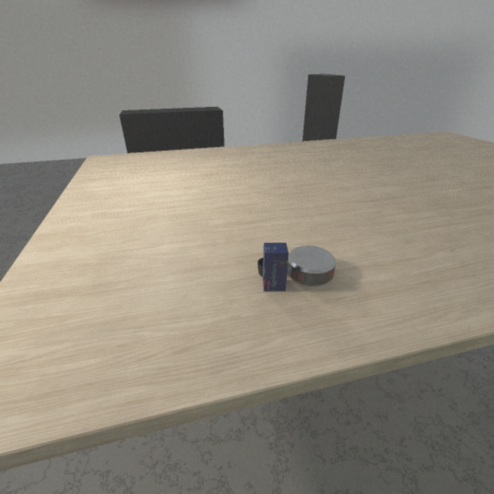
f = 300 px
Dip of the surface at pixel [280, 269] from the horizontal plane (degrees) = 90
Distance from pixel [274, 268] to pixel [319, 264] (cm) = 8.6
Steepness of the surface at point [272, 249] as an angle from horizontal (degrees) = 2
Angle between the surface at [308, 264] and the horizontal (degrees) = 1
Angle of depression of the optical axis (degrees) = 32
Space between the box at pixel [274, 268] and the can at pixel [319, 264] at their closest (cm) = 1.1
